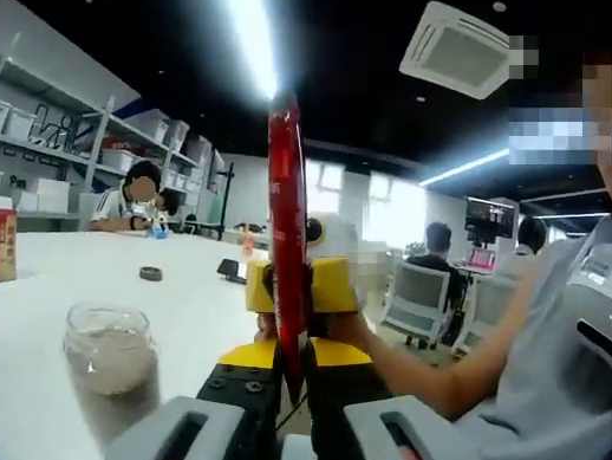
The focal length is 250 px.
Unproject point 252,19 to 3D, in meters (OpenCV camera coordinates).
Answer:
(-0.433, -1.718, 1.462)

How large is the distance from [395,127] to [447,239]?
2427mm

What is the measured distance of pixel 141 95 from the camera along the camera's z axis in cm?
287.5

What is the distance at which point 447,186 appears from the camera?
492.2cm

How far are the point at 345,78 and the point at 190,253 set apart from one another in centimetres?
248.4

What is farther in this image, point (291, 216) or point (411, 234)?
point (411, 234)

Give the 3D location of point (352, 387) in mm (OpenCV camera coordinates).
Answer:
(15, 49, 66)

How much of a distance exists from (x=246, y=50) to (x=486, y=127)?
3188 millimetres

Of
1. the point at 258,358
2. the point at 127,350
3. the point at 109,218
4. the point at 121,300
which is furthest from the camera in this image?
the point at 109,218

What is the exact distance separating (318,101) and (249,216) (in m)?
2.926

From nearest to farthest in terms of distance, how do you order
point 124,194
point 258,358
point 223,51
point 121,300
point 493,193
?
point 258,358 → point 121,300 → point 124,194 → point 223,51 → point 493,193

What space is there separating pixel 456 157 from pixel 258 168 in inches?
160.48

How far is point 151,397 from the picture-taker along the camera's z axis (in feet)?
0.415

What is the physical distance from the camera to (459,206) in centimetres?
507.5

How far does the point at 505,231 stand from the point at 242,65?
3.641 metres

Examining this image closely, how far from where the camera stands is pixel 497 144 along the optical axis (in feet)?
9.422

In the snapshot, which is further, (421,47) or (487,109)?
(487,109)

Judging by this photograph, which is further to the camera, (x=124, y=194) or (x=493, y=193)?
(x=493, y=193)

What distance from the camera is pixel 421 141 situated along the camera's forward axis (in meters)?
3.639

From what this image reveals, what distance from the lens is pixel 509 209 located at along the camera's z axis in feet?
7.197

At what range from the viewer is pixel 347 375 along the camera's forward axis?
73 millimetres

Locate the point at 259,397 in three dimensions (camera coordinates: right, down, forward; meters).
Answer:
(-0.015, 0.056, 0.069)

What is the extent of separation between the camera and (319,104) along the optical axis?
3.244 m
